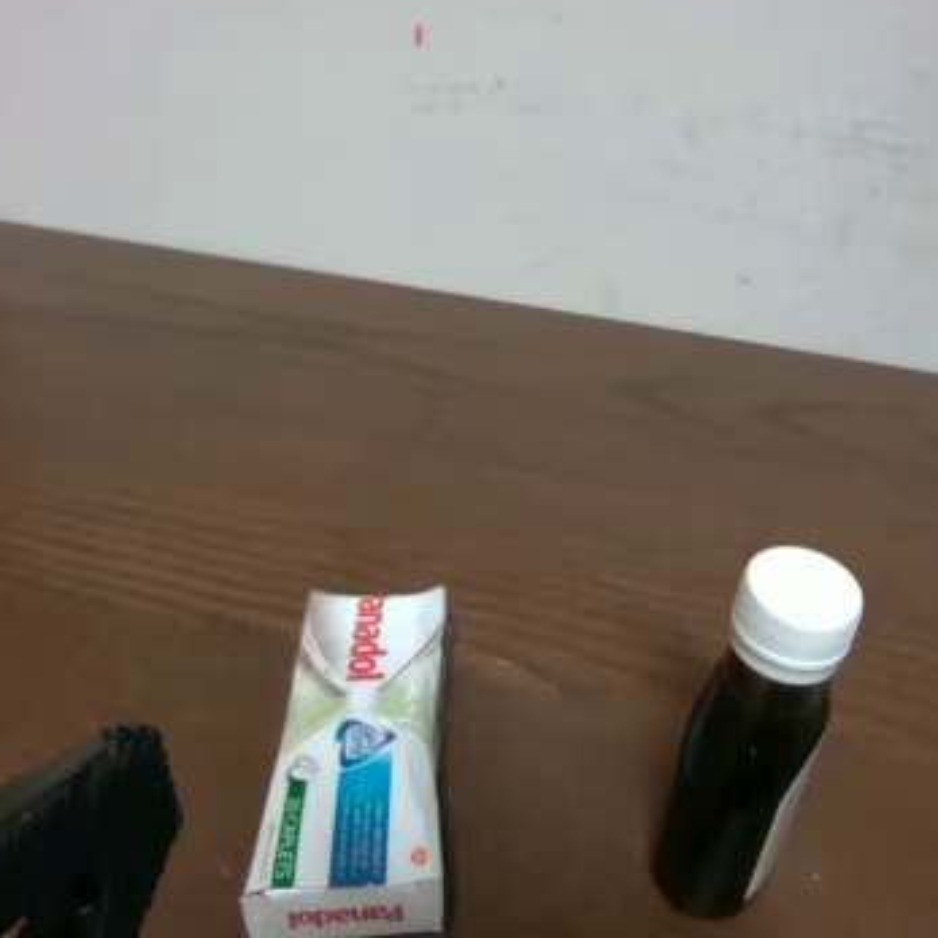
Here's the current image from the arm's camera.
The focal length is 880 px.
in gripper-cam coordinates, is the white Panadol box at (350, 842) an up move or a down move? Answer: In the picture, down.
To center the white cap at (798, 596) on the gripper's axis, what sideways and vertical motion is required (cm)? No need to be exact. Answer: The in-plane displacement from the gripper axis to the white cap at (798, 596) amounts to 6 cm right and 5 cm down.
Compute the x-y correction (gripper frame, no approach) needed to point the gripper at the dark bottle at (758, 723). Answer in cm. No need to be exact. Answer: Aligning the claw with the dark bottle at (758, 723) in the tool frame takes 5 cm right and 9 cm down.
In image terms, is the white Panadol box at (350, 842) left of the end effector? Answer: yes
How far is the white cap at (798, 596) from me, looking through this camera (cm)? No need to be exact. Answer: Roughly 21 cm.
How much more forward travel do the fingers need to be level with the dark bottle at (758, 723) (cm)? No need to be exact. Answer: About 10 cm.
